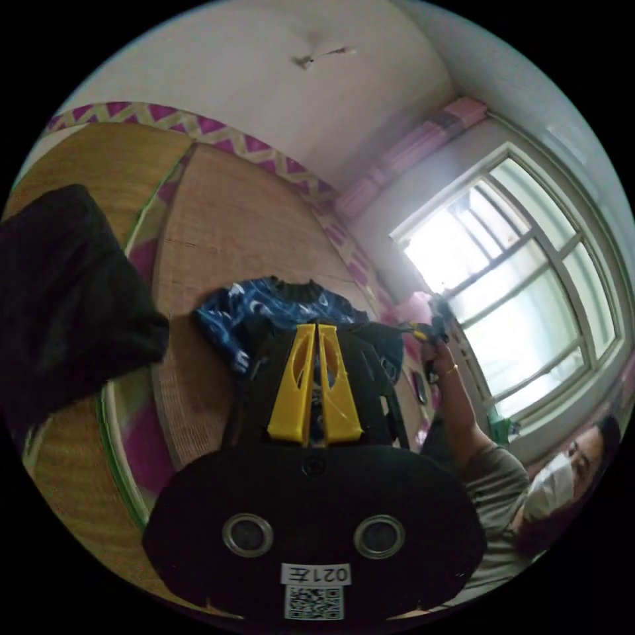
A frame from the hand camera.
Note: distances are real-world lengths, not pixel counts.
pixel (368, 259) → pixel (175, 328) length	172 centimeters.
depth at pixel (167, 392)	24 centimeters.
pixel (399, 227) camera distance	156 centimeters.
which nearer pixel (411, 366) vs pixel (175, 328)	Pixel (175, 328).
measured depth of pixel (368, 259)	172 centimeters.
pixel (233, 186) behind pixel (221, 217) (depth)	17 centimeters.
